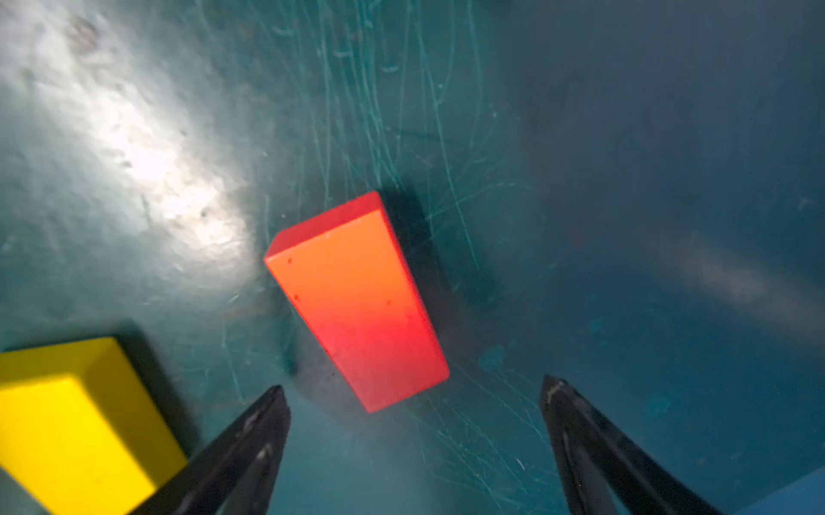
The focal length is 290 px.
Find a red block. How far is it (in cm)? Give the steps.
Pixel: (336, 263)
Edge pixels: (310, 329), (414, 283)
Size in pixels = √((414 - 310)² + (329 - 283)²) = 114 px
Real size ≈ 3.1 cm
Distance = focal length · real size / size in pixels = 290 · 3.1 / 114 = 7.9 cm
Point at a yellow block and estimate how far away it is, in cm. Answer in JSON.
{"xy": [90, 449], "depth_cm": 8.1}
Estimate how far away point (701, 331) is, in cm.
14.3
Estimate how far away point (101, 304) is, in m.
0.079
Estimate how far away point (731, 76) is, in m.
0.091
